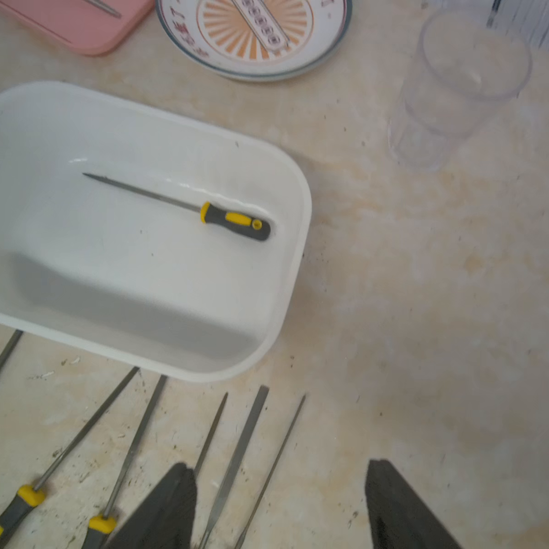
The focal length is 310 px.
For the fingers to line up with the yellow-and-black handle at (29, 498), the hand should shift 0.173 m left.
In the pointing direction, the distance still to close between the jaws and the yellow-and-black handle at (29, 498) is 0.061 m.
In the camera picture, the jaws need to travel toward the yellow-and-black handle at (29, 498) by going down.
